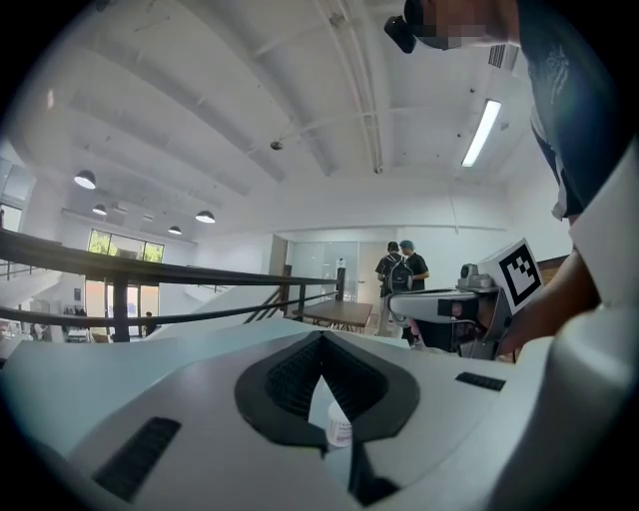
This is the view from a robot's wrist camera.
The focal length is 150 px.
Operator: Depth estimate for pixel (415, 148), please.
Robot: 216.9 centimeters.
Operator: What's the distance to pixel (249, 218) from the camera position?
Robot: 422.6 centimeters.
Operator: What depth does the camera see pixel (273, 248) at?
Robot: 441.9 centimeters.
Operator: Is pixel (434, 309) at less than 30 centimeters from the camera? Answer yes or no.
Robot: Yes.
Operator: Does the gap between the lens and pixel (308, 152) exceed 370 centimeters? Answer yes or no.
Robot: No.
